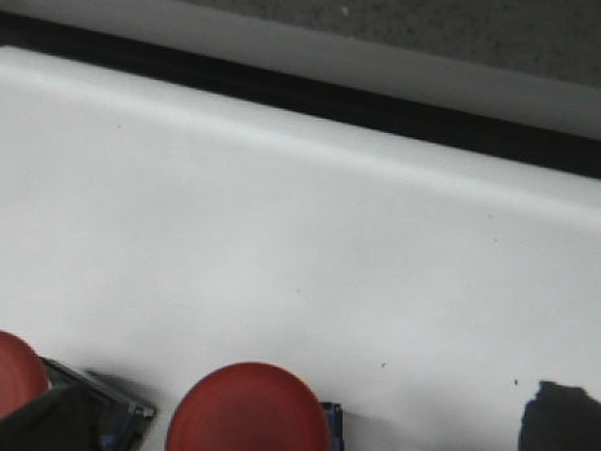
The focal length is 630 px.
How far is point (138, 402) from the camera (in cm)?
21.4
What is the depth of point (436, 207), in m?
0.233
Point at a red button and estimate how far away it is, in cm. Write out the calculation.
Location: (250, 438)
Endpoints: (166, 450), (330, 450)
Span in pixels = 330 - 166 = 164 px
True span ~ 3.8 cm
Distance from the camera = focal length * true span / span in pixels = 630 * 3.8 / 164 = 14.6 cm
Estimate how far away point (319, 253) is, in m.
0.233
